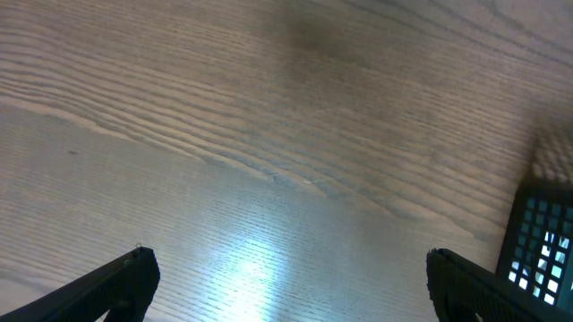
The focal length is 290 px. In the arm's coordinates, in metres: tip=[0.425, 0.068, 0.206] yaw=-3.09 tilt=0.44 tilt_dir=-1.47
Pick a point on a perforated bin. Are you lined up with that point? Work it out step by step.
Perforated bin: at (534, 262)
Where the gripper would land: (292, 190)
Offset right in the picture: about 0.233 m
Offset up in the picture: about -0.064 m
Picture right, in the arm's axes = (cos(yaw), sin(yaw)) = (cos(-3.09), sin(-3.09)) = (-0.999, -0.052)
Picture up, in the arm's axes = (-sin(yaw), cos(yaw)) = (0.052, -0.999)
Move = offset right * picture right + offset up * picture up = 0.233 * (-0.999, -0.052) + (-0.064) * (0.052, -0.999) = (-0.236, 0.052) m
New position = tip + move = (0.425, 0.068) + (-0.236, 0.052) = (0.189, 0.120) m
Distance to move = sqrt((-0.236)^2 + 0.052^2) = 0.242 m
Lined up (within 0.02 m)? 0.242 >= 0.02, so no
